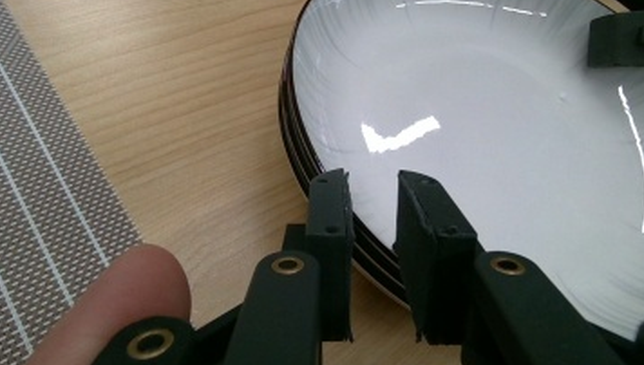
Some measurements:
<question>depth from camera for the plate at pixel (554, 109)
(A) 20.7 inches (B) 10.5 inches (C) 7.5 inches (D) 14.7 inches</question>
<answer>(C) 7.5 inches</answer>
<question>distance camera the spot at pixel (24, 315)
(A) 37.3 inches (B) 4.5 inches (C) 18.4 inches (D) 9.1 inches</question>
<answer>(B) 4.5 inches</answer>
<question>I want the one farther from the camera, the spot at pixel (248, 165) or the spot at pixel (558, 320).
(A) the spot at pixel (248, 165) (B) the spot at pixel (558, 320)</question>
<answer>(A) the spot at pixel (248, 165)</answer>
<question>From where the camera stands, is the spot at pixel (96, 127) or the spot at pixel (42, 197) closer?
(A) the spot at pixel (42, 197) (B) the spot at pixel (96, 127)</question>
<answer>(A) the spot at pixel (42, 197)</answer>
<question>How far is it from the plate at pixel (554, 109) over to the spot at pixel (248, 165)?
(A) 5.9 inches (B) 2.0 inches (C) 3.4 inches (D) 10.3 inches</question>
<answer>(A) 5.9 inches</answer>
